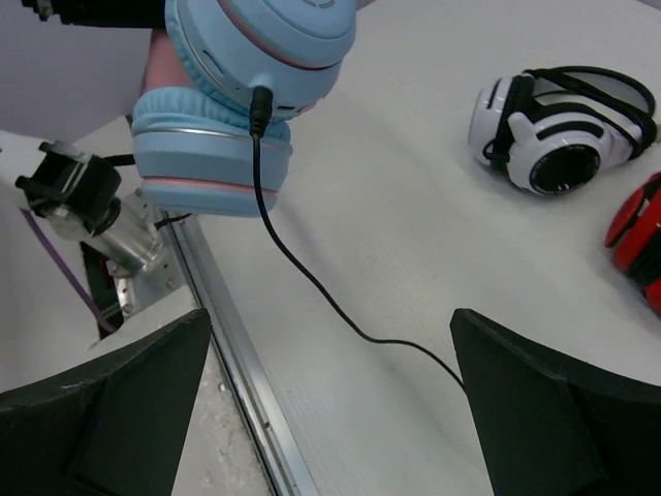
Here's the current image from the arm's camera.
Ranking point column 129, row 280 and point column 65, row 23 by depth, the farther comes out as point column 129, row 280.
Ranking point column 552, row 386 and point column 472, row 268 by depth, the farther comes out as point column 472, row 268.
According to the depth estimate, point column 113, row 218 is 46.3 centimetres from the camera.
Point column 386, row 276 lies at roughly 44.8 centimetres from the camera.
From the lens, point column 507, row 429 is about 10.3 centimetres away.
